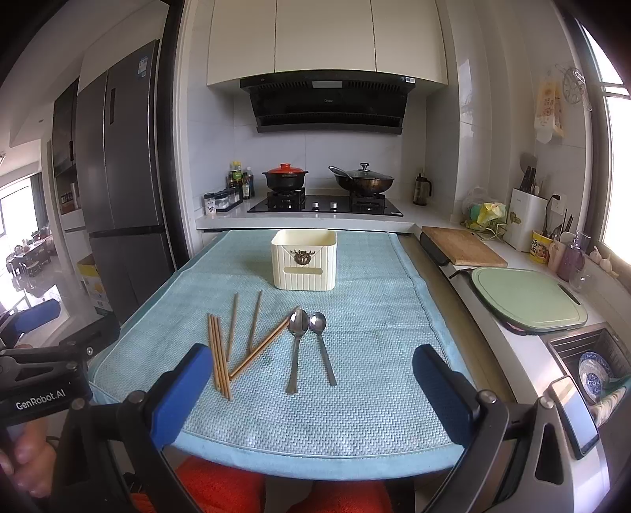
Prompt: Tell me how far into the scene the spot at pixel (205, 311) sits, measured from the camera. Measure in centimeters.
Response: 55.0cm

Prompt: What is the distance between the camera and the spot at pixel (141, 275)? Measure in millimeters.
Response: 1220mm

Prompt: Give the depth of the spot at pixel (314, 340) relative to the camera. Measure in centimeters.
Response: 47.0cm

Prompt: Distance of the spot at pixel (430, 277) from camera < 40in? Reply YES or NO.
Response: YES

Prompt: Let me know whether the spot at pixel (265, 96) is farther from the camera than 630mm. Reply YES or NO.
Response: YES

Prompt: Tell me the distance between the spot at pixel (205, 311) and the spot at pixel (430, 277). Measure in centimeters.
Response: 64.9cm

